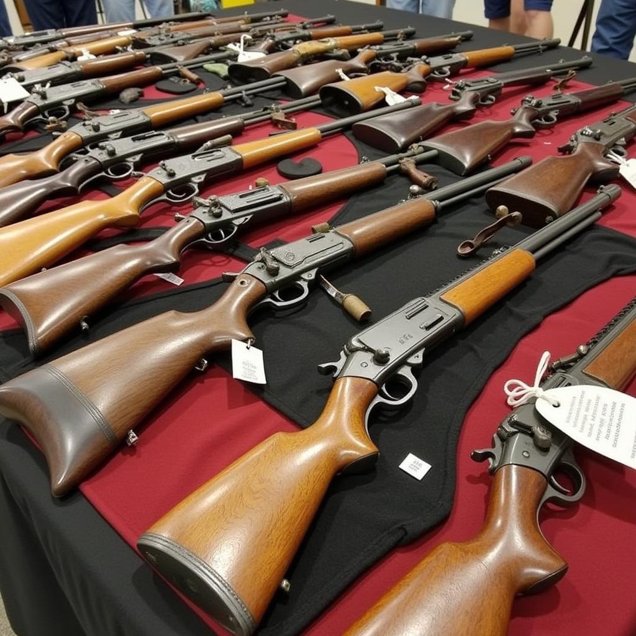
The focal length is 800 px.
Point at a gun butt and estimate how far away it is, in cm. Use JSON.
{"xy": [551, 185], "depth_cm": 141.2}
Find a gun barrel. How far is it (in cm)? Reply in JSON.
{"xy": [569, 223], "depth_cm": 135.5}
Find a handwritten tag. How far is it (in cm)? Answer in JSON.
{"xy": [247, 363], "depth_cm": 108.8}
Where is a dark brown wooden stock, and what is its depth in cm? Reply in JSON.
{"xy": [268, 501], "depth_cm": 88.8}
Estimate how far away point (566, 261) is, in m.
1.34
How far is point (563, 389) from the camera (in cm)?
100.6
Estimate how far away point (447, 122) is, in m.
1.78
